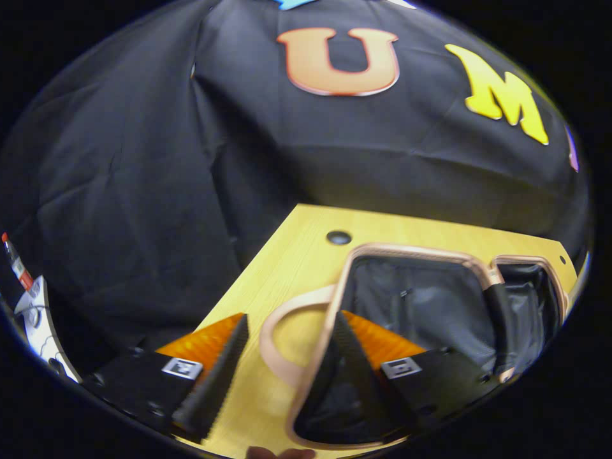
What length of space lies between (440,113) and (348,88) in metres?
0.199

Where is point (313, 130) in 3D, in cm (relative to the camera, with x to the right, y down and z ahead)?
(1.8, -23.8, 38.1)

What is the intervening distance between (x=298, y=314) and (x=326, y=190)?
33.1 centimetres

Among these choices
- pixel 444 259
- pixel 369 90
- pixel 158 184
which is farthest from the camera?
pixel 158 184

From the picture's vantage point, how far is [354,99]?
0.321 m

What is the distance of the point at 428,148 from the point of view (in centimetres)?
33.1

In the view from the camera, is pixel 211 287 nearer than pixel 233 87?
No

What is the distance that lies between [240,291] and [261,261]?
0.229 feet

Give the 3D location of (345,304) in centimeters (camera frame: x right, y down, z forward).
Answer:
(3.8, 8.1, 17.9)

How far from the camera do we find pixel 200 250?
49.1cm

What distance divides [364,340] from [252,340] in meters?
0.127

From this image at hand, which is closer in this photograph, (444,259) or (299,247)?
(444,259)

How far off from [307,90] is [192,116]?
0.292 metres

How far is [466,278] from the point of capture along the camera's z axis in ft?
0.628

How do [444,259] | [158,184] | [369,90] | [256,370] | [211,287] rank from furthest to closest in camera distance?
[211,287] → [158,184] → [369,90] → [444,259] → [256,370]

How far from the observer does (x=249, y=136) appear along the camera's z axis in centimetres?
41.9

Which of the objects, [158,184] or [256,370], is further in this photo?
[158,184]

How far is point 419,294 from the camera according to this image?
7.58 inches

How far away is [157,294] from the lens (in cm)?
42.3

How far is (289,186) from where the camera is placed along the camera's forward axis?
0.475m

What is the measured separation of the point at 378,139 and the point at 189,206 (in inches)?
18.42

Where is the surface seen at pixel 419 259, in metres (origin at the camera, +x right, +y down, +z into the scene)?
(0.140, 0.042, 0.218)

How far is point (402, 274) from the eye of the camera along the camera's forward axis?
0.708ft
